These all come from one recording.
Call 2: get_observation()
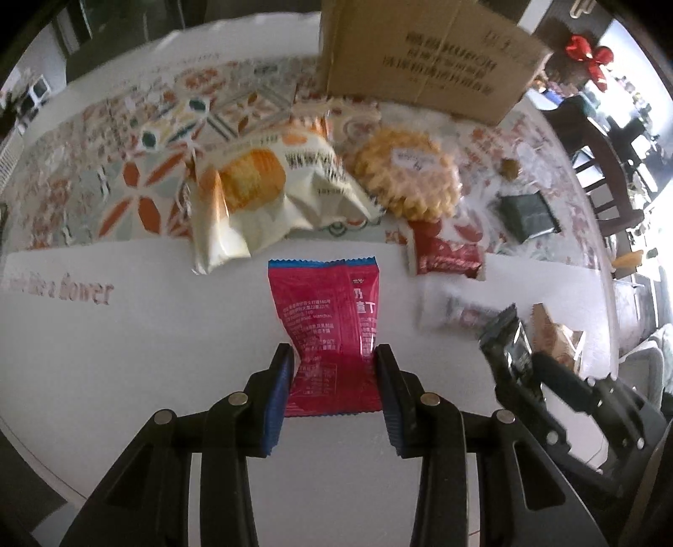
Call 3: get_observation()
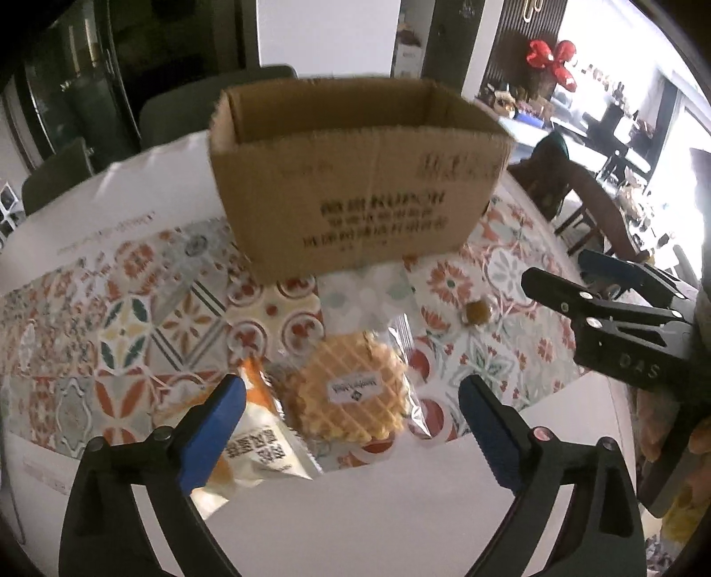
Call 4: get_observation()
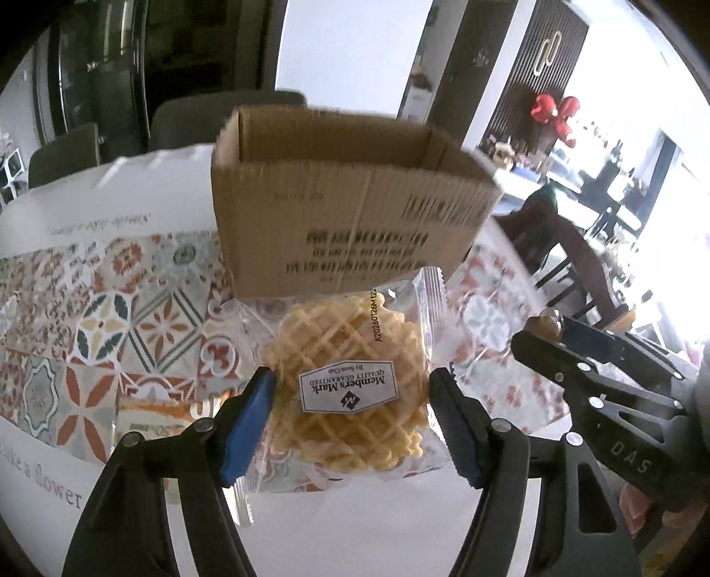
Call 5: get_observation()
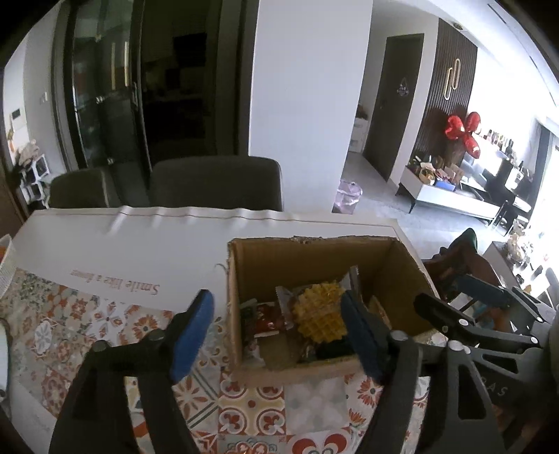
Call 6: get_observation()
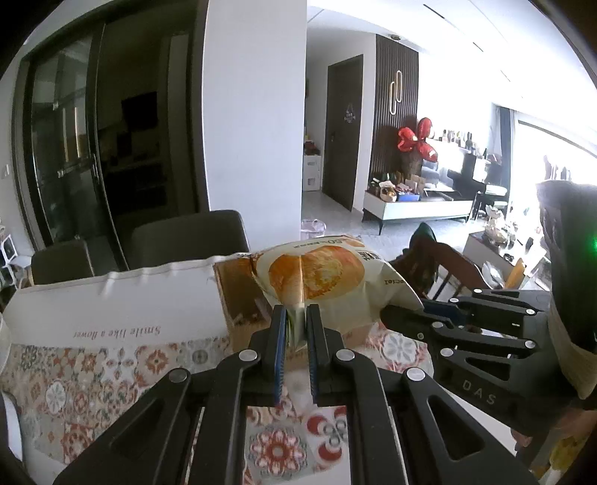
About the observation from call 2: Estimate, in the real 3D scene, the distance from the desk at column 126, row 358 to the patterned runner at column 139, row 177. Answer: 0.165 metres.
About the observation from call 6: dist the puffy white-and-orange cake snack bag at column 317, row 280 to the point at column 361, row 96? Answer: 2.848 metres.
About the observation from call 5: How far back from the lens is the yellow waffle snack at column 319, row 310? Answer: 0.277 metres.
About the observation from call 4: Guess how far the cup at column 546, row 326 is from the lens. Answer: 0.140 metres.
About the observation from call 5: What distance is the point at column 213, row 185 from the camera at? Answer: 0.532 metres.
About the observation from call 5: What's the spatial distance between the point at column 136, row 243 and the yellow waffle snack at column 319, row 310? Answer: 0.417 metres.
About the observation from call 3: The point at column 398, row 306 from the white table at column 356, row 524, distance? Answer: 0.198 metres.
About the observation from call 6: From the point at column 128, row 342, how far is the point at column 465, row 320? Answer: 0.539 metres.
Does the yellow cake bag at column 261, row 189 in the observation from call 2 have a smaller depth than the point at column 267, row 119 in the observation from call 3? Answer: Yep.
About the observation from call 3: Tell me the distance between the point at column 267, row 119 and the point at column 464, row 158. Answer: 0.197 metres.
